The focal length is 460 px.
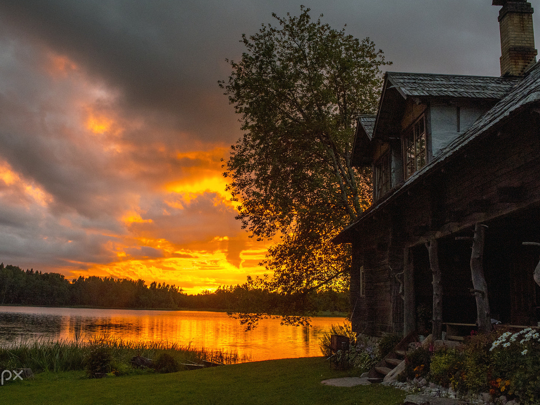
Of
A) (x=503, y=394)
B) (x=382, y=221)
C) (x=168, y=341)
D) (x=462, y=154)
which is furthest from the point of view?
(x=168, y=341)

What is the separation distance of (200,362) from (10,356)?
851 centimetres

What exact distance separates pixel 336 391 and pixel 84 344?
1562 centimetres

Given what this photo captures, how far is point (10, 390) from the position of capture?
14.2 metres

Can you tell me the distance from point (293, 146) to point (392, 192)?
37.0ft

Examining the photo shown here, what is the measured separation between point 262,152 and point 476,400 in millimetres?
18195

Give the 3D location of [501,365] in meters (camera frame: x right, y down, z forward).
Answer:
(3.86, 2.72, 7.81)

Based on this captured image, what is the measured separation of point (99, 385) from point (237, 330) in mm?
42703

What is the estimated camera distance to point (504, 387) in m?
7.51

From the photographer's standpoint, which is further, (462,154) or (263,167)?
(263,167)

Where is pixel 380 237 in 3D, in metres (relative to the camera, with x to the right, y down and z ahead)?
(4.02, 1.26, 17.02)

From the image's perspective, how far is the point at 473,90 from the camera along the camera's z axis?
1401cm

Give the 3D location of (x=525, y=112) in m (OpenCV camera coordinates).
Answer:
(4.40, -1.55, 8.13)

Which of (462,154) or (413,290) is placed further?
(413,290)

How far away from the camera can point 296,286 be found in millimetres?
24856

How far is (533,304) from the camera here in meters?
13.6

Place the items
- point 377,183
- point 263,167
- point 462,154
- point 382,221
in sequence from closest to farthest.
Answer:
point 462,154, point 382,221, point 377,183, point 263,167

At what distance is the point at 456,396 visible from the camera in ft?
28.3

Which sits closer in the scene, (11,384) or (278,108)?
(11,384)

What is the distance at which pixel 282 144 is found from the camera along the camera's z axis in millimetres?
24547

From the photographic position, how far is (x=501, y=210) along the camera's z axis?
9.46 m

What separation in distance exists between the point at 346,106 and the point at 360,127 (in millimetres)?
5264

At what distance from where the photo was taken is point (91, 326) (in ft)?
178
